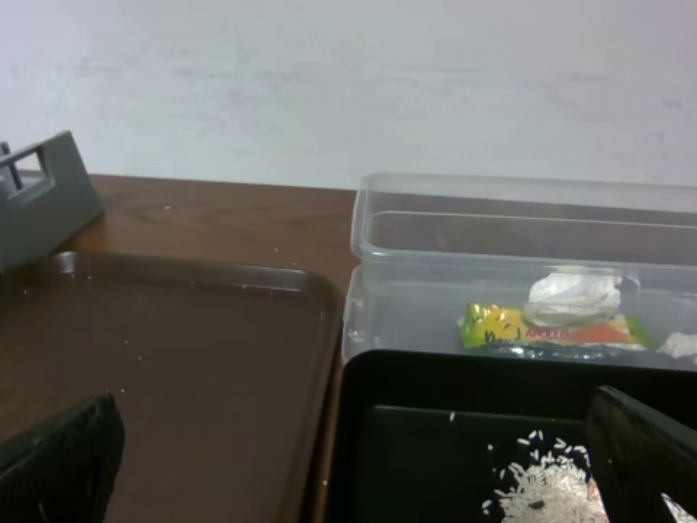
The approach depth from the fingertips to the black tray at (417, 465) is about 5.1 inches.
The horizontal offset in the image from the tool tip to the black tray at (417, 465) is 1.7 inches to the right.
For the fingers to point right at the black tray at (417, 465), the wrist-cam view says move down.
